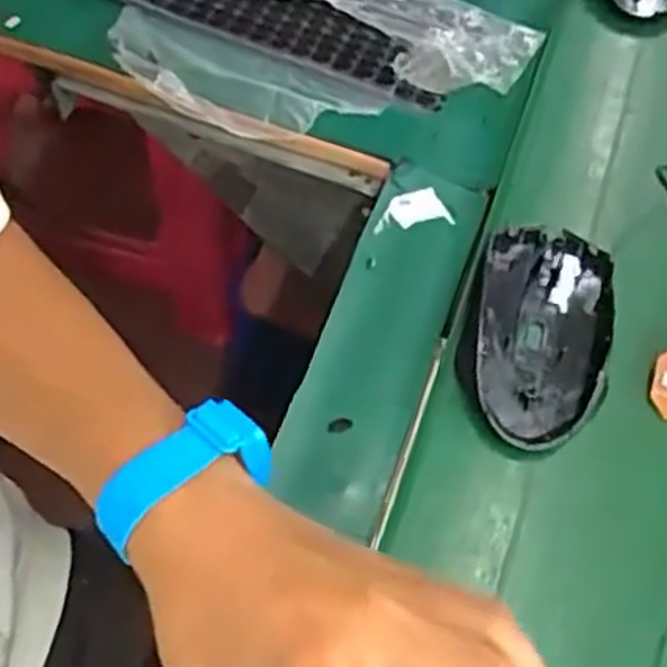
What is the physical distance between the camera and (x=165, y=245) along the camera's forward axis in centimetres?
106.9

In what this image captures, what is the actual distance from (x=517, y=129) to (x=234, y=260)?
1.996 feet

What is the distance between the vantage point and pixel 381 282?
1.445 feet

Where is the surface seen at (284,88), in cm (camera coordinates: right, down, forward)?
(-2.7, -13.0, 47.8)

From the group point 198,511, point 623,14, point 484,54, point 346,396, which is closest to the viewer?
point 198,511

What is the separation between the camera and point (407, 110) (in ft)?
1.571

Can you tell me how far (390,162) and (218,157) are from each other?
0.138 metres

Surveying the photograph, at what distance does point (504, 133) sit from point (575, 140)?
38mm

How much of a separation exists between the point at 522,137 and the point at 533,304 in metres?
0.096

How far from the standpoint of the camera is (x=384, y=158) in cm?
46.4

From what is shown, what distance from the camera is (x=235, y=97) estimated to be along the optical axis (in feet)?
1.553

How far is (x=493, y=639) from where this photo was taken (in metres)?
0.291

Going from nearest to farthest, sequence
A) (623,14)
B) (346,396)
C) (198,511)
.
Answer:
1. (198,511)
2. (346,396)
3. (623,14)

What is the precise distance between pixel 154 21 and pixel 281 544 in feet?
1.049

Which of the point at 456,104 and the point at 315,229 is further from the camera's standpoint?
the point at 315,229

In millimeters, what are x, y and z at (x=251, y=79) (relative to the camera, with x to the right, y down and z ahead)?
(-44, -135, 478)

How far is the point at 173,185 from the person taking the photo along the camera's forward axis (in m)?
1.044

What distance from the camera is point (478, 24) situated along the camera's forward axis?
0.503 meters

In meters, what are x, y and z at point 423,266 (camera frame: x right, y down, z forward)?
(0.043, -0.032, 0.441)

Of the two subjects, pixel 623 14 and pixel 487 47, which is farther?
pixel 623 14

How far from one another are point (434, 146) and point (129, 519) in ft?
0.824

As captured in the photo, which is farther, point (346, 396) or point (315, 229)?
point (315, 229)

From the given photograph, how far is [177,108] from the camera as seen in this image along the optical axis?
46.8 centimetres
